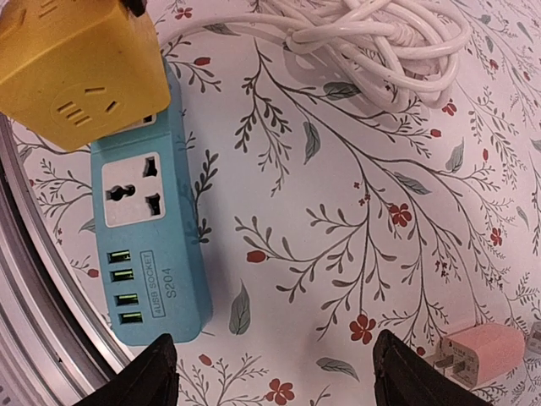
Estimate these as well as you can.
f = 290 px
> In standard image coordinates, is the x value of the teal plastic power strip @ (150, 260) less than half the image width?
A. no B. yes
B.
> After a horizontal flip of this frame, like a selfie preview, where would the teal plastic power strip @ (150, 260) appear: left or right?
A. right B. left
A.
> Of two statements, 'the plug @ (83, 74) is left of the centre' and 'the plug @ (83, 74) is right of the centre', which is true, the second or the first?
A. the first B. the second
A.
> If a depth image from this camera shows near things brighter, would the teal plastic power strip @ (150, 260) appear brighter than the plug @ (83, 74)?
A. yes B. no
B.
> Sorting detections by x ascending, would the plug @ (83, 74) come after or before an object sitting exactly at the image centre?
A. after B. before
B.
